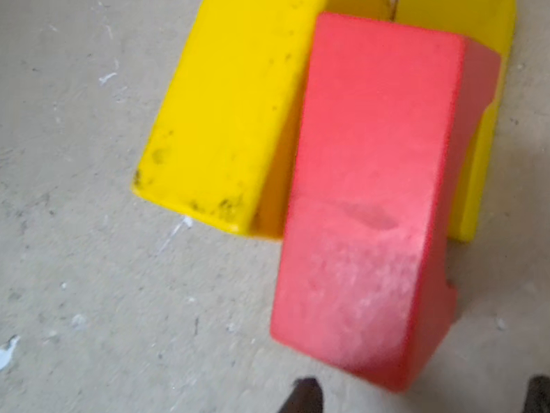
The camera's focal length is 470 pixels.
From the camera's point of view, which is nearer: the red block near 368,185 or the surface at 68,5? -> red block near 368,185
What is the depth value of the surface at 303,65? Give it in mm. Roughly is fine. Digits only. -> 86
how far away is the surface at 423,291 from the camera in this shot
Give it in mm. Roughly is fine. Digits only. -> 81
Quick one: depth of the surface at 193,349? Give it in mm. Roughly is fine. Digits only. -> 147
